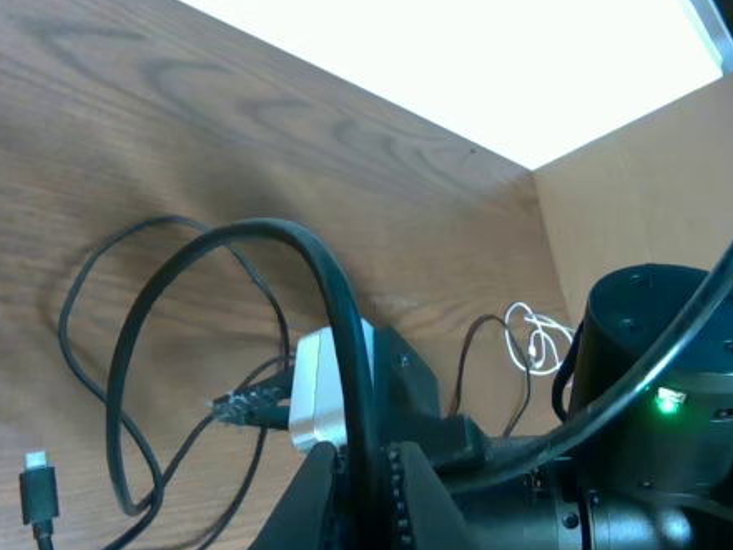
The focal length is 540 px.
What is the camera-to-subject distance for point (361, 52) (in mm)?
681

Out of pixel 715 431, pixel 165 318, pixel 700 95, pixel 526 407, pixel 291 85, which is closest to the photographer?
pixel 715 431

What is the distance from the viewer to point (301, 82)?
655 mm

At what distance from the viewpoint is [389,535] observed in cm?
7.9

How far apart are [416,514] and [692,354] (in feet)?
0.400

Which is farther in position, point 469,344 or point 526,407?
point 526,407

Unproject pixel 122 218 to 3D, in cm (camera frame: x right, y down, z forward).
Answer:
(-19.8, -4.6, 43.8)

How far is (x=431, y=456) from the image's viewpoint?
0.160 metres

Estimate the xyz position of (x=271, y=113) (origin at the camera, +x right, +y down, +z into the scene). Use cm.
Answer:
(-10.5, -17.9, 60.2)

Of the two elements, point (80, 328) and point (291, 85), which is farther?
point (291, 85)

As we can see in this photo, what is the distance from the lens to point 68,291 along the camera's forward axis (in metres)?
0.390

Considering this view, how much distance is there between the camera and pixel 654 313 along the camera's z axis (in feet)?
0.561

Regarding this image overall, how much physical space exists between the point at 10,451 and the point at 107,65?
322 mm

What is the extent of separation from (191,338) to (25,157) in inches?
7.22

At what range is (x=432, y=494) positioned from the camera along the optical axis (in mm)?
73

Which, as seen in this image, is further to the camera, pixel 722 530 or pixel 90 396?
pixel 90 396

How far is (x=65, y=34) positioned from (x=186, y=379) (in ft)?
1.004

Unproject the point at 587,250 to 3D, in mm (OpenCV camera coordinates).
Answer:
(411, -46, 1003)

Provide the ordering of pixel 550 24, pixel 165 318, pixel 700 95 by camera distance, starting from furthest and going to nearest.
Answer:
pixel 700 95 → pixel 550 24 → pixel 165 318

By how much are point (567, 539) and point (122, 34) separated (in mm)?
525

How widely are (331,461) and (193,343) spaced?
39.1cm

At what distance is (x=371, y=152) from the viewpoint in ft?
2.347

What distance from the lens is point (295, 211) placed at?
0.582m
